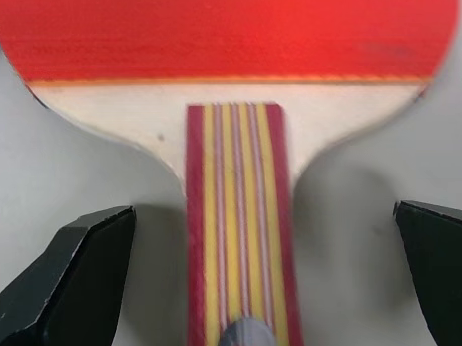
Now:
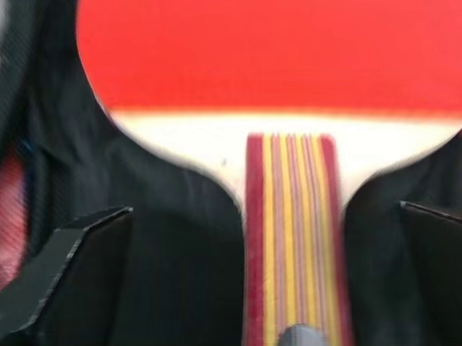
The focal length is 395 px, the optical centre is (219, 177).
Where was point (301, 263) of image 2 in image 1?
moved
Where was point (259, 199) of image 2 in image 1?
moved
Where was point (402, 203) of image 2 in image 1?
on the gripper
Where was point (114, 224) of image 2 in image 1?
on the gripper
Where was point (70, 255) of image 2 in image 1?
on the gripper
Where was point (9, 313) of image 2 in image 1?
on the gripper
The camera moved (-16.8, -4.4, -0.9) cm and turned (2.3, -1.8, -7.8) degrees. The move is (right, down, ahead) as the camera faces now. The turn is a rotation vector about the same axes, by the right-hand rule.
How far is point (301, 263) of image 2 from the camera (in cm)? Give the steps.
In image 1: it moved, so can't triangulate
Estimated depth ≈ 9.2 cm
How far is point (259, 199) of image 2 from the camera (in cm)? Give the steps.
In image 1: it moved, so can't triangulate
Estimated depth ≈ 10.2 cm
